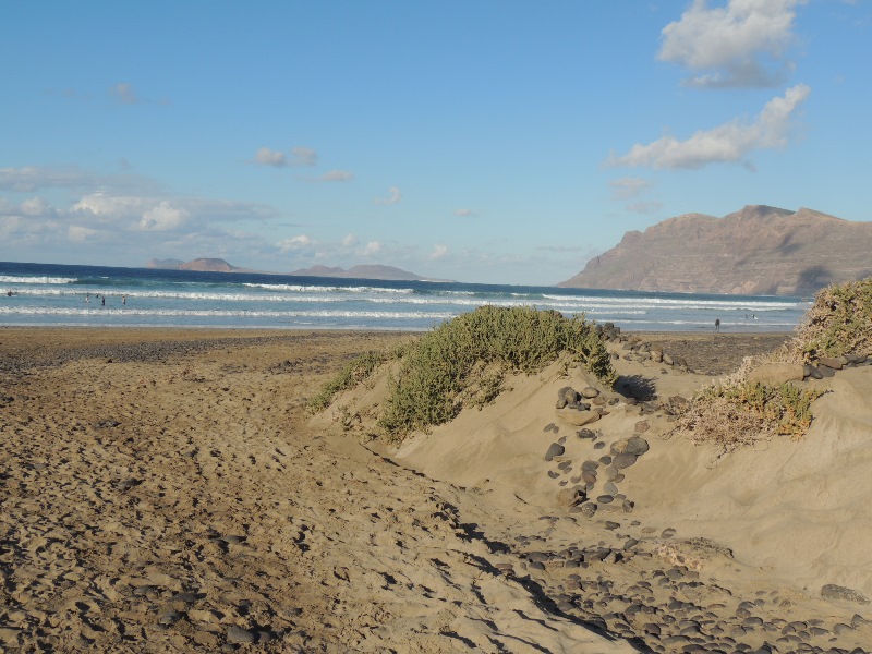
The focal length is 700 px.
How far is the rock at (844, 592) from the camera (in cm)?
473.0
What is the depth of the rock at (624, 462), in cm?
729.7
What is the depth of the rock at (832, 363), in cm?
774.6
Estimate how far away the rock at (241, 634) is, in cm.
430.1
